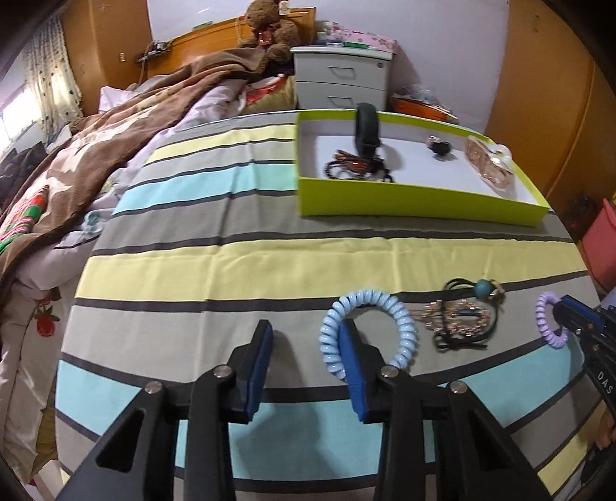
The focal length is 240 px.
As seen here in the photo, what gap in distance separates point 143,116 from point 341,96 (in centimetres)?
81.5

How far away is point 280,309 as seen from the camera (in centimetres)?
13.5

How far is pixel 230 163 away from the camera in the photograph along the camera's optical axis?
0.23 m

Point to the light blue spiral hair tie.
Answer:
[369, 331]

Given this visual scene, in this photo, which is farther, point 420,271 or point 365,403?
point 420,271

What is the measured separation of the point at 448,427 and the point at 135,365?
16.4 cm

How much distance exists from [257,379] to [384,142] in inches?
10.76

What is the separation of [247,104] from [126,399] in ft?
2.90

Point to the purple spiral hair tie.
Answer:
(542, 321)

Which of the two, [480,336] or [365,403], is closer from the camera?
[365,403]

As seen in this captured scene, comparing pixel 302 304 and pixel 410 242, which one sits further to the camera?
pixel 410 242

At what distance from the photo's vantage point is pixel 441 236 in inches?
6.43

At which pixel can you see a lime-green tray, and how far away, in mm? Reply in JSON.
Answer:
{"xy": [404, 198], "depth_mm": 156}

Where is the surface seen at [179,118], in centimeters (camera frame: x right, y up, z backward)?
(-34.8, 40.6, -49.7)

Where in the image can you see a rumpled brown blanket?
(115, 127)

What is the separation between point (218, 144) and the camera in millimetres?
256

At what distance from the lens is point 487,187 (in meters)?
0.20

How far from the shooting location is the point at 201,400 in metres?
0.06

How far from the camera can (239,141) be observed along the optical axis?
25.7 cm

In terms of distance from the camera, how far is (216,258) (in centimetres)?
15.6

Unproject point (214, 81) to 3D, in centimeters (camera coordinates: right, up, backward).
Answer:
(-29.7, 60.5, -56.4)
